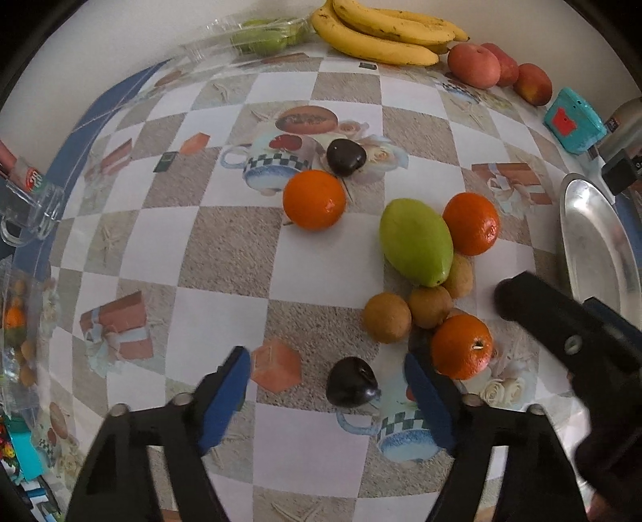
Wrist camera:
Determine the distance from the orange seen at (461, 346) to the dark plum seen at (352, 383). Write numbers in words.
six centimetres
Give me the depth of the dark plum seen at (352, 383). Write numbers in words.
eleven centimetres
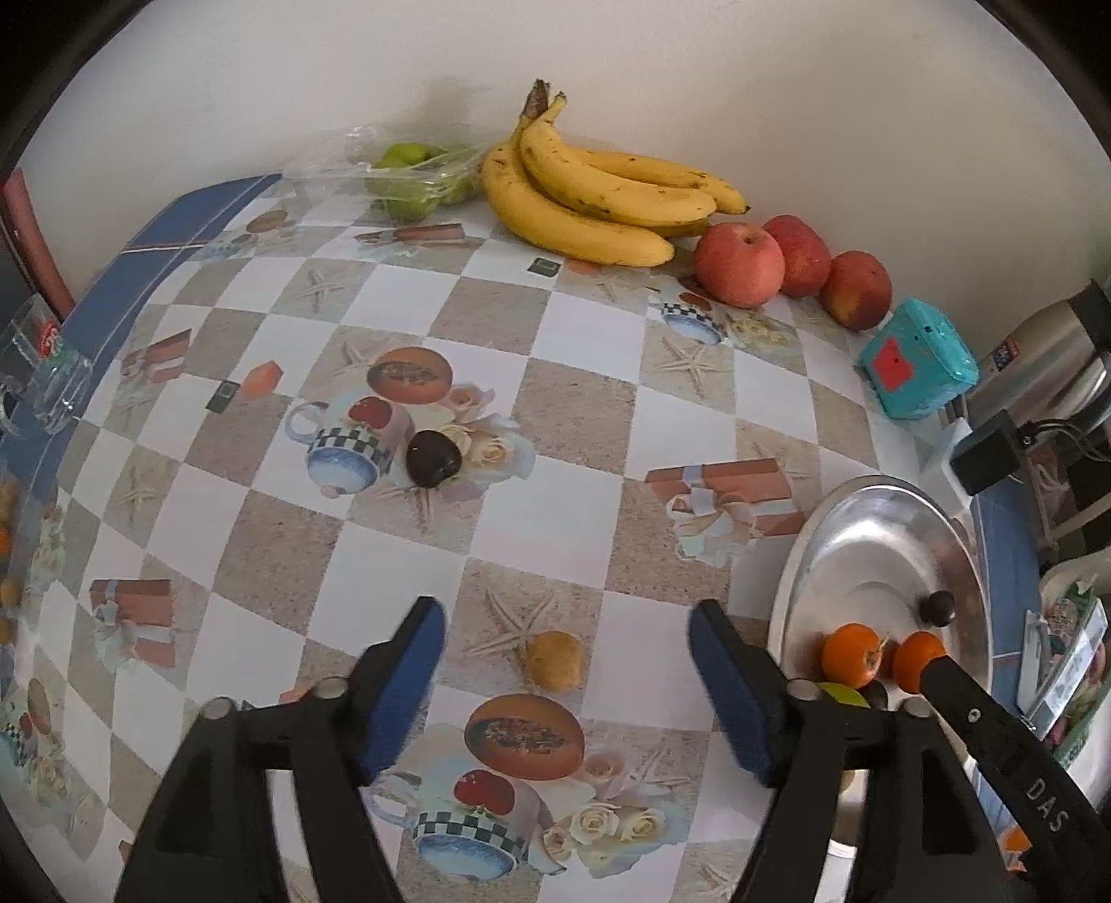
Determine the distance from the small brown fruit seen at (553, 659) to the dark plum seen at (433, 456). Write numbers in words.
eleven centimetres
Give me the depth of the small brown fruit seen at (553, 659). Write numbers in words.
sixteen centimetres
